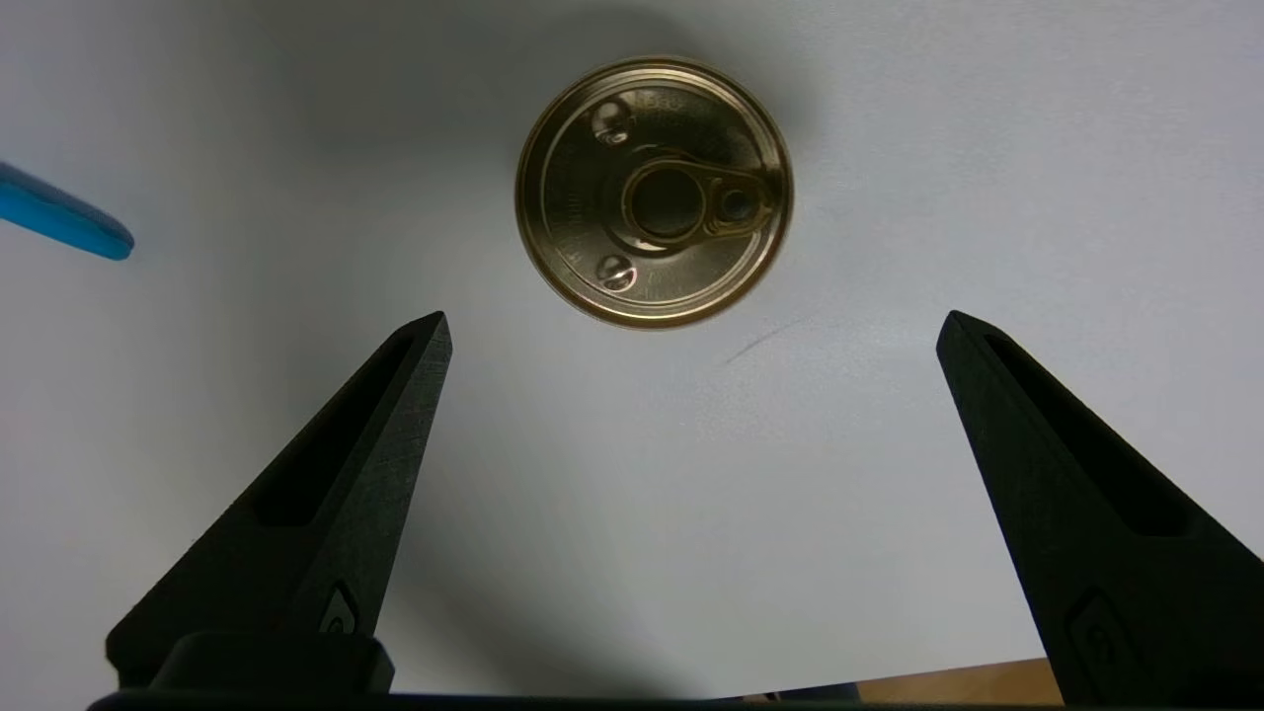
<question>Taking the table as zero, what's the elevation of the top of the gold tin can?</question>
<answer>1.5 in</answer>
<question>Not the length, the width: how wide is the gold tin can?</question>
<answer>2.6 in</answer>
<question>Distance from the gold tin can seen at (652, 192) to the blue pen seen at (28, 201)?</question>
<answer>7.0 in</answer>
